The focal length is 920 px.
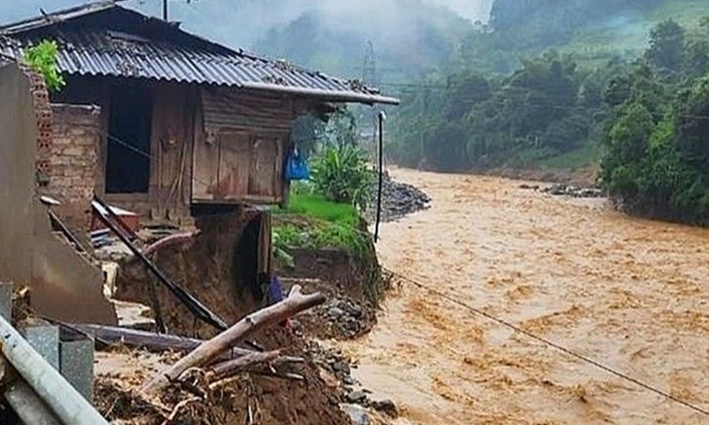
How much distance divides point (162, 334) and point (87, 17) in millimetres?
10062

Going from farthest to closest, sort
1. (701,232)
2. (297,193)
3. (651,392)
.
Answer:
(701,232) → (297,193) → (651,392)

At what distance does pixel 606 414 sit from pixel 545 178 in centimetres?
4501

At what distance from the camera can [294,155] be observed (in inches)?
700

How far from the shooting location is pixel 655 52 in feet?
206

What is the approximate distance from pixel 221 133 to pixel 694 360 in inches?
389

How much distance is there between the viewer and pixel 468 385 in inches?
632

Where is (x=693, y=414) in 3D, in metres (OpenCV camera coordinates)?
(5.31, 3.18, 14.71)

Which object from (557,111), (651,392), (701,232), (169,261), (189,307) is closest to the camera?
(189,307)

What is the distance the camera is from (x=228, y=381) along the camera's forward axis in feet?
16.2

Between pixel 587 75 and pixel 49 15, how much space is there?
5296 centimetres

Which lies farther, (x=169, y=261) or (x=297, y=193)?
(x=297, y=193)

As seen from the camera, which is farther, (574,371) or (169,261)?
(574,371)

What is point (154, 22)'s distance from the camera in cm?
1534

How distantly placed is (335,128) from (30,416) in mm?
40953

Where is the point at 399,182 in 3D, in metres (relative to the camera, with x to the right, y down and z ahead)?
(2.50, -1.66, 52.25)

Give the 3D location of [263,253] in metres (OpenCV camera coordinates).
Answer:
(-1.54, 0.68, 15.38)

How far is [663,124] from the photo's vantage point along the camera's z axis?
3884 cm

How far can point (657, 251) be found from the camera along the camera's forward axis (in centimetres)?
2998

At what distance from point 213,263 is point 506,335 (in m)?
7.33

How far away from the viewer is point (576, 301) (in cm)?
2243

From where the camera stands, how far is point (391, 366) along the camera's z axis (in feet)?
54.9

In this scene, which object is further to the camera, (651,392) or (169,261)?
(651,392)
